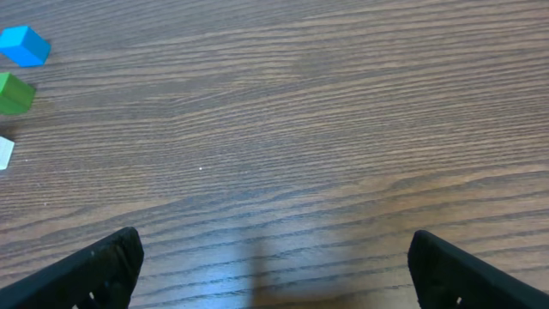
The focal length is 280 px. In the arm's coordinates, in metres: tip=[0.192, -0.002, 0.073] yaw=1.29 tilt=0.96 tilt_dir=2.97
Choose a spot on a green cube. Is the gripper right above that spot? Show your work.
Green cube: pixel (15, 91)
Spot straight below the gripper: (292, 267)
Error right in the image ≈ -0.249 m
Error up in the image ≈ 0.143 m
Image right, in the arm's axes = (cos(yaw), sin(yaw)) = (cos(1.29), sin(1.29)) = (0.277, 0.961)
Image up, in the arm's axes = (-sin(yaw), cos(yaw)) = (-0.961, 0.277)
Move = error right × image right + error up × image up = -0.249 × (0.277, 0.961) + 0.143 × (-0.961, 0.277) = (-0.206, -0.200) m
Target = tip + move = (0.192, -0.002) + (-0.206, -0.200) = (-0.014, -0.202) m
Length of the move = √((-0.206)² + (-0.200)²) = 0.287 m
Lined up (within 0.02 m)? 0.287 ≥ 0.02, so no
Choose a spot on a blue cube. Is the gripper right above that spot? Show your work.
Blue cube: pixel (23, 46)
Spot straight below the gripper: (292, 267)
Error right in the image ≈ -0.261 m
Error up in the image ≈ 0.193 m
Image right, in the arm's axes = (cos(yaw), sin(yaw)) = (cos(1.29), sin(1.29)) = (0.277, 0.961)
Image up, in the arm's axes = (-sin(yaw), cos(yaw)) = (-0.961, 0.277)
Move = error right × image right + error up × image up = -0.261 × (0.277, 0.961) + 0.193 × (-0.961, 0.277) = (-0.258, -0.197) m
Target = tip + move = (0.192, -0.002) + (-0.258, -0.197) = (-0.066, -0.199) m
Length of the move = √((-0.258)² + (-0.197)²) = 0.325 m
Lined up (within 0.02 m)? 0.325 ≥ 0.02, so no
